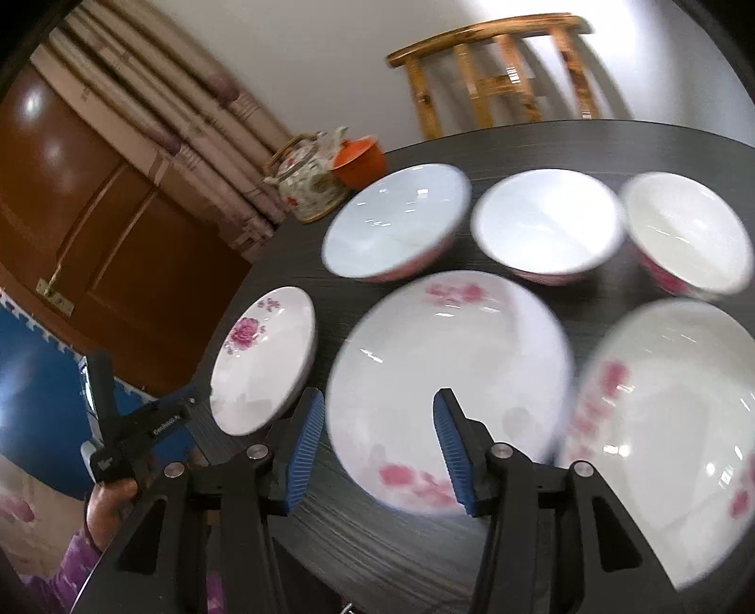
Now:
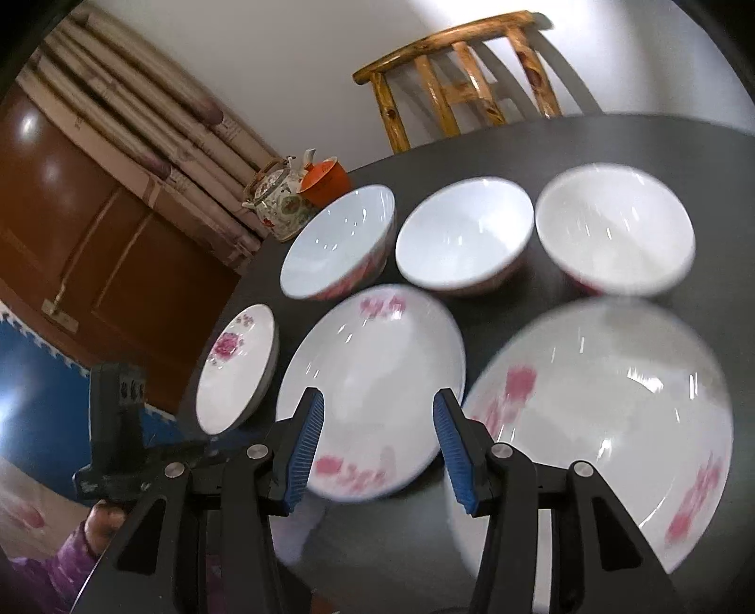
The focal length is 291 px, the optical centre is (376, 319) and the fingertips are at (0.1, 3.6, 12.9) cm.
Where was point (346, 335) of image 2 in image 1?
[411, 323]
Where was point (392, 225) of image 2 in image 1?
[464, 205]
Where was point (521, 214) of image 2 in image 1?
[605, 208]
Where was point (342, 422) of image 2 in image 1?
[412, 424]
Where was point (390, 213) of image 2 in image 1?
[459, 192]
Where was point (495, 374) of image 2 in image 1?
[595, 369]
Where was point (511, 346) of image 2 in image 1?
[609, 341]
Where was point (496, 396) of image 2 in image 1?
[594, 392]
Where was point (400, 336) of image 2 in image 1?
[481, 327]
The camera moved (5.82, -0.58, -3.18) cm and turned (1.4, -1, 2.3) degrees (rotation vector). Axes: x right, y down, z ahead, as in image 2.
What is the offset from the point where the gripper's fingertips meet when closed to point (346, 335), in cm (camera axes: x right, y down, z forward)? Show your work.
Same point in image 1: (411, 323)
Lens distortion: small
With the camera's turn undone = (411, 323) rotated by (-1.4, 1, -2.3) degrees = (416, 329)
Disparity in x = 416 - 346 = 70 px
Pixels from centre = 416 - 376 = 40 px
Depth = (focal length * move right - pixels from centre * move ahead) / disparity = (291 * 5.82 - 40 * (-3.18)) / 70 = (1693.62 - (-127.2)) / 70 = 1820.82 / 70 = 26.0 cm
Right of the camera = (x - centre x) * depth / focal length = (346 - 376) * 26.0 / 291 = -2.7 cm
Down from the camera = (y - centre y) * depth / focal length = (335 - 319) * 26.0 / 291 = 1.4 cm
Offset = (right, down, depth) - fingertips = (-2.7, 1.4, 26.0) - (0.1, 3.6, 12.9) = (-2.8, -2.2, 13.1) cm
Between the fingers? no
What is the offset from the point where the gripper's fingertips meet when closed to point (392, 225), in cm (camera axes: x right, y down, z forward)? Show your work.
Same point in image 1: (464, 205)
Lens distortion: too large to triangulate
Depth: about 24.6 cm
Right of the camera: about 1.4 cm
Down from the camera: about -8.3 cm
Offset = (right, down, depth) - fingertips = (1.4, -8.3, 24.6) - (0.1, 3.6, 12.9) = (1.3, -11.9, 11.7) cm
Between the fingers? no
